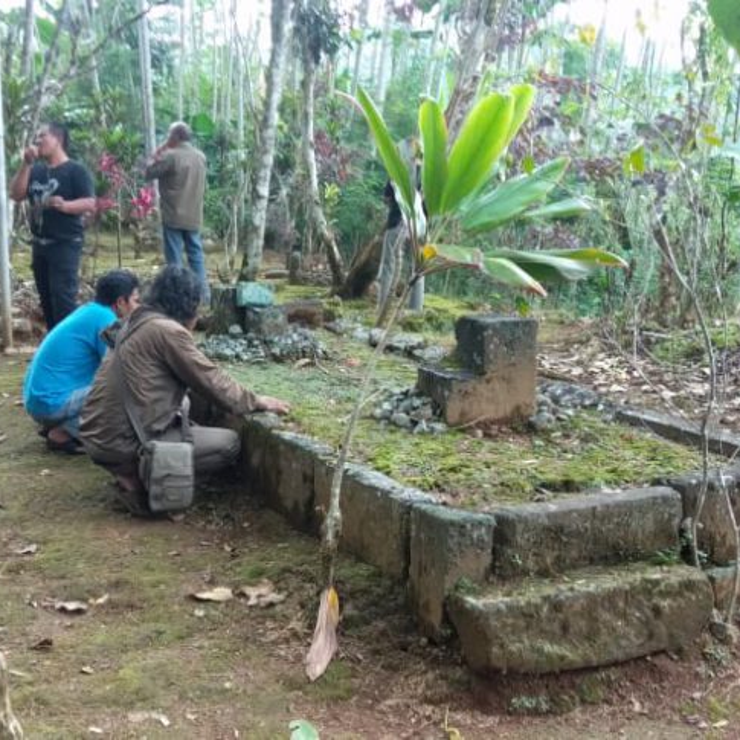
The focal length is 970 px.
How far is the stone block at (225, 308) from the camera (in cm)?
673.4
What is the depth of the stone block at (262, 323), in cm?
660.5
